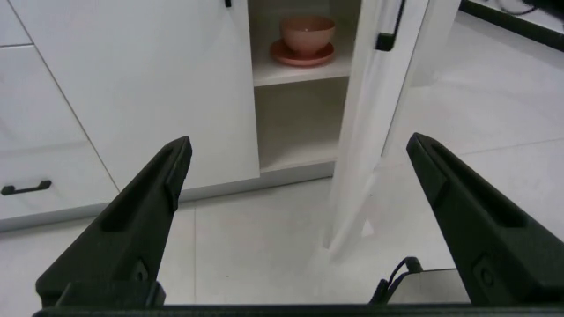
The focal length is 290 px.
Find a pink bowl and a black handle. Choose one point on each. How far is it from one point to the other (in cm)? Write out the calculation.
Pink bowl: pixel (306, 40), depth ≈ 69.6 cm
Black handle: pixel (41, 187), depth ≈ 68.2 cm
Difference in the image plane ≈ 72.7 cm
Depth difference = 69.6 - 68.2 = 1.4 cm
Straight-line distance = √(difference in the image plane² + depth difference²) = √(72.7² + 1.4²) = 72.7 cm
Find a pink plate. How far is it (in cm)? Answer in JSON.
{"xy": [283, 54], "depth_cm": 72.2}
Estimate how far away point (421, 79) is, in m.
1.40
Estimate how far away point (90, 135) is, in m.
0.63
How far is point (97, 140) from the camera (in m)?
0.65
